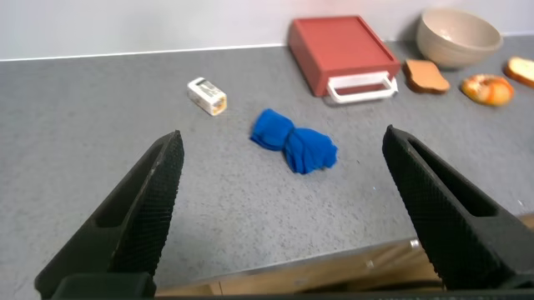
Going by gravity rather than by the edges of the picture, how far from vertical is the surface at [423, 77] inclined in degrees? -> 90
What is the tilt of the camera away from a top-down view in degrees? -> 36
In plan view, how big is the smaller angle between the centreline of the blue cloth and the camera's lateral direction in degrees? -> 37
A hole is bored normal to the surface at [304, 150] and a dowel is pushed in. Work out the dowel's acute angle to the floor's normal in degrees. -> 45
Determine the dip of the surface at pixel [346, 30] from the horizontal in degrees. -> 0
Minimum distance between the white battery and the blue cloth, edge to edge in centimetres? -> 8.7
